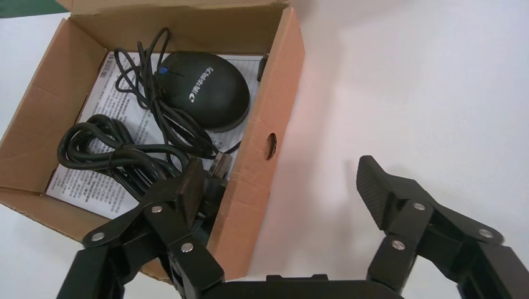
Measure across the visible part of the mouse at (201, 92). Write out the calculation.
Physical span ≈ 5.1 cm
Endpoints: (187, 113), (225, 59)
Span in pixels = √((225 - 187)² + (113 - 59)²) = 66 px
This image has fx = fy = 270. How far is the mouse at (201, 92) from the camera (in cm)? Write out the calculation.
Distance from the camera = focal length × physical span / span in pixels = 270 × 5.1 / 66 = 20.9 cm
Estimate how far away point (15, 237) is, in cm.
27.9
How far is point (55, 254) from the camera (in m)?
0.25
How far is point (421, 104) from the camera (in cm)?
18.4
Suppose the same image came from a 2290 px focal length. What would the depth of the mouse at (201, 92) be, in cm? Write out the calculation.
Distance from the camera = focal length × physical span / span in pixels = 2290 × 5.1 / 66 = 177.0 cm
